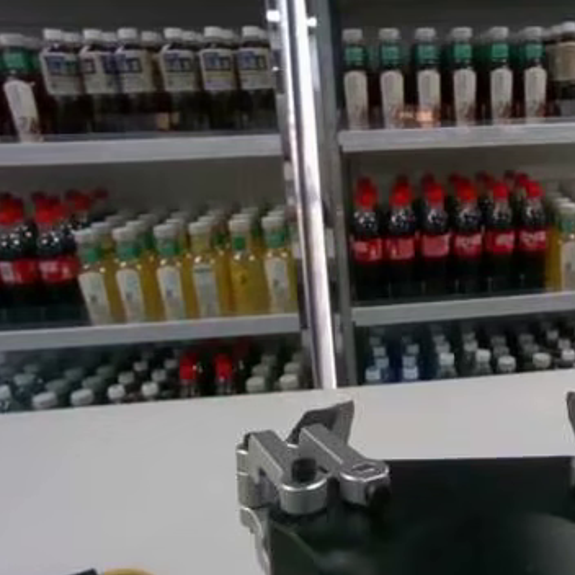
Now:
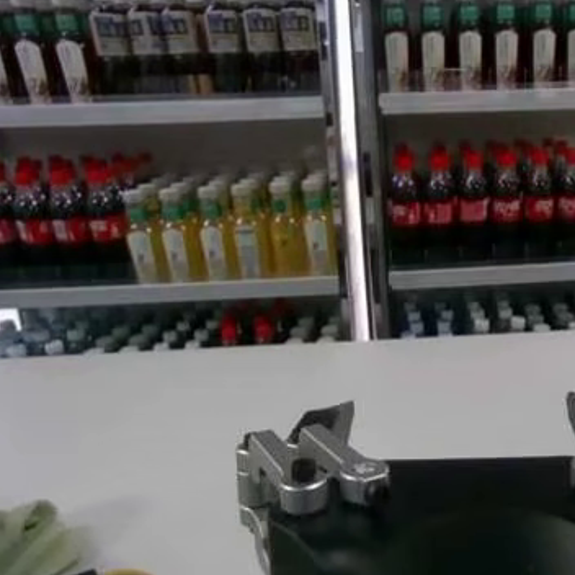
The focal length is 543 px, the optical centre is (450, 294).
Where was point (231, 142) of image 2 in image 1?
[190, 178]
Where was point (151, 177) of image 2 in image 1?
[105, 215]
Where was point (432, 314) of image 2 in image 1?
[397, 349]
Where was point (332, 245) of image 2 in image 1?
[293, 282]
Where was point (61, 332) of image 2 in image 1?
[8, 376]
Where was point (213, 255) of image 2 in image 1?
[170, 295]
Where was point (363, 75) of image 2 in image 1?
[321, 113]
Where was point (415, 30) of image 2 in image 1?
[374, 69]
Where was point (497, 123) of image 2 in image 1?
[459, 156]
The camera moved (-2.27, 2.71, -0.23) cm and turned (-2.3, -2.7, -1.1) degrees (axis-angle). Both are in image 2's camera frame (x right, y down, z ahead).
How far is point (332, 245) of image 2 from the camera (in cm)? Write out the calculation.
In image 1: (293, 282)
Lens distortion: small
Without the rotation = (293, 282) rotated by (2.3, 2.7, 1.1) degrees = (321, 258)
Shift in y = 258 - 245 = 13 px
Pixels from centre = 258 - 294 = -36 px
Depth = (focal length · move down - pixels from centre · move ahead) / shift = (543 · 2.71 - (-36) · (-0.23)) / 13 = (1471.53 - 8.28) / 13 = 1463.25 / 13 = 112.6 cm
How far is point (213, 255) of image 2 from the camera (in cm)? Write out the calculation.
In image 1: (170, 295)
Lens distortion: small
Without the rotation = (170, 295) rotated by (2.3, 2.7, 1.1) degrees = (202, 268)
Shift in y = 268 - 255 = 13 px
Pixels from centre = 268 - 294 = -26 px
Depth = (focal length · move down - pixels from centre · move ahead) / shift = (543 · 2.71 - (-26) · (-0.23)) / 13 = (1471.53 - 5.98) / 13 = 1465.55 / 13 = 112.7 cm
